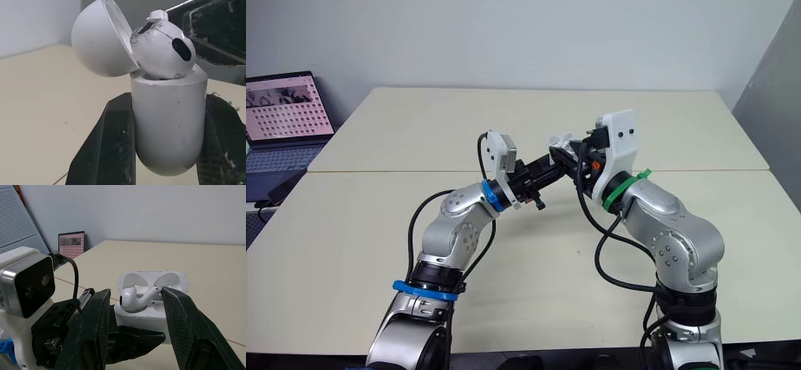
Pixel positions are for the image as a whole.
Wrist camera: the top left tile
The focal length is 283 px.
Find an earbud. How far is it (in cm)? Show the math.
Pixel: (162, 49)
Edges: (141, 25), (184, 76)
Size in the image = √((184 - 141)² + (76 - 25)²) = 67 px
Physical size ≈ 1.7 cm
Depth = focal length · physical size / size in the image = 283 · 1.7 / 67 = 7.2 cm
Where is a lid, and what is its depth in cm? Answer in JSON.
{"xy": [96, 38], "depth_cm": 6.8}
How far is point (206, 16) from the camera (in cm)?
6.1
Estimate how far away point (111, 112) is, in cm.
7.5
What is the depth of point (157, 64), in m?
0.069
